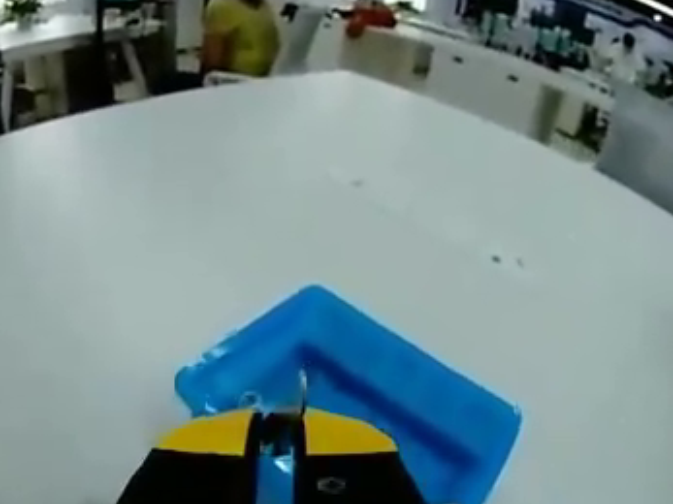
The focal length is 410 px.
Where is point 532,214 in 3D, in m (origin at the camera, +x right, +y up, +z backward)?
(0.285, 0.047, -0.545)

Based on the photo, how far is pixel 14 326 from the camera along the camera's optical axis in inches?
9.65

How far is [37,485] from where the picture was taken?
16.4 cm

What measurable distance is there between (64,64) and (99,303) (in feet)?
8.546

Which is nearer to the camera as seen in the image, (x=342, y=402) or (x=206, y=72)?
(x=342, y=402)

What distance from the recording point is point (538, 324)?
0.359 metres

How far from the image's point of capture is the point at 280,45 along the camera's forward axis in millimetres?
1689

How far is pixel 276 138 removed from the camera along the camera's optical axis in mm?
611

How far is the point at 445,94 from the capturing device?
2452mm

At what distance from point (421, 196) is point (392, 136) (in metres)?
0.212

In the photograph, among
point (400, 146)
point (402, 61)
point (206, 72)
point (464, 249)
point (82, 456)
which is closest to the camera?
point (82, 456)

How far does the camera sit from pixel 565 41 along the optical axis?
377.6 centimetres

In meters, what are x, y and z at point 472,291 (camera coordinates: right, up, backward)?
(0.133, -0.040, -0.386)

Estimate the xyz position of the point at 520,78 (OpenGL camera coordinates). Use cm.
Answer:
(113.1, 97.9, -210.9)

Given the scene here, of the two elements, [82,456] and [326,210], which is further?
[326,210]

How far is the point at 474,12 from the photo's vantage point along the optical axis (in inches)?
173.01

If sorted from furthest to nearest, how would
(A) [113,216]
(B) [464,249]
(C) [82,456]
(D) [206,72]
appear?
(D) [206,72] → (B) [464,249] → (A) [113,216] → (C) [82,456]

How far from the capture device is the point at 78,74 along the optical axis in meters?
2.023

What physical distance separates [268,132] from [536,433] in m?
0.551

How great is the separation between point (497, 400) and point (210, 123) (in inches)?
23.15

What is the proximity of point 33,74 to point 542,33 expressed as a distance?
509.6 centimetres

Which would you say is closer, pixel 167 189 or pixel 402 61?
pixel 167 189

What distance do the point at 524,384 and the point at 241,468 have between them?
11.55 inches
